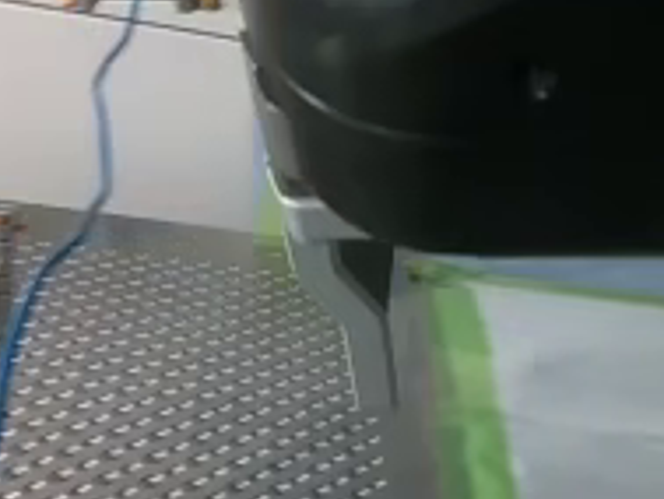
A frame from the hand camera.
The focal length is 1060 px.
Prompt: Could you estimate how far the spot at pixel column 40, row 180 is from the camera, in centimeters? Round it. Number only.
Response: 128

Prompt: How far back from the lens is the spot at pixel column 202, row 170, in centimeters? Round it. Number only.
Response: 128

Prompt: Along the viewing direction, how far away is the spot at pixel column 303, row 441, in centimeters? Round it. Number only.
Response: 58

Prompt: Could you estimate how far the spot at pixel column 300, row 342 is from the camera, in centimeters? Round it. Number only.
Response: 68

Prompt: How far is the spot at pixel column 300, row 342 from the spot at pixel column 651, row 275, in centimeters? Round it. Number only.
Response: 36

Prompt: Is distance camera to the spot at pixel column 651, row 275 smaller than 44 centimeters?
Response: No

